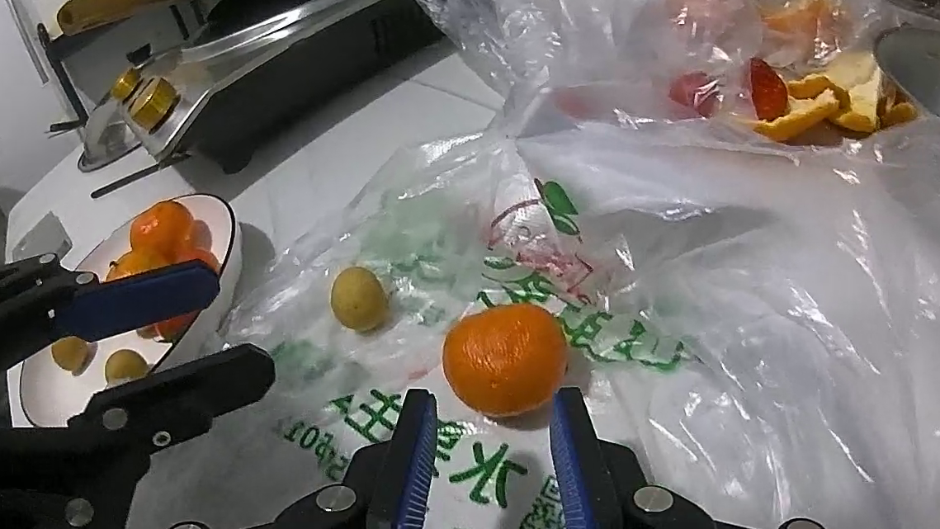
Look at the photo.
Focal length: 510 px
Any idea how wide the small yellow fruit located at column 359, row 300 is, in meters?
~0.024m.
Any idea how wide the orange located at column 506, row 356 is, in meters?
~0.040m.
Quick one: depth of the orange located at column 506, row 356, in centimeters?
~15.3cm.
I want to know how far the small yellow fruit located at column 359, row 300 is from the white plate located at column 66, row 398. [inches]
~8.2in.
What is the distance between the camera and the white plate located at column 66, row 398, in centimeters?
~21.6cm.
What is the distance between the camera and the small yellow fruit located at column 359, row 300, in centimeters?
~20.5cm.
